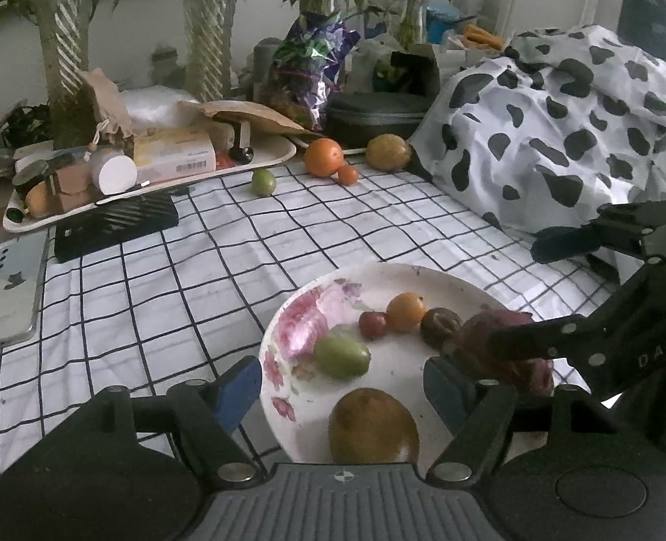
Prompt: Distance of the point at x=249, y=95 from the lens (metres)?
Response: 0.833m

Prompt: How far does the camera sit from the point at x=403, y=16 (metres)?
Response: 0.667m

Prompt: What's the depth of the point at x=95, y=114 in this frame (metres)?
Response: 0.364m

